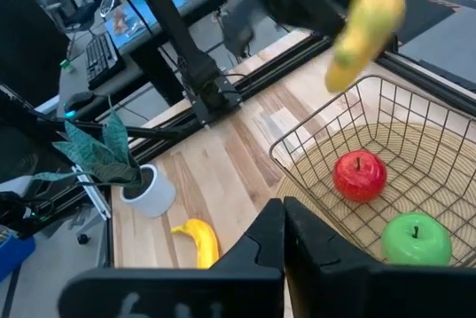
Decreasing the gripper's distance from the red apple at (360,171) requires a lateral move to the right.
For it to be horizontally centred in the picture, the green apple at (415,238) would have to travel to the left.
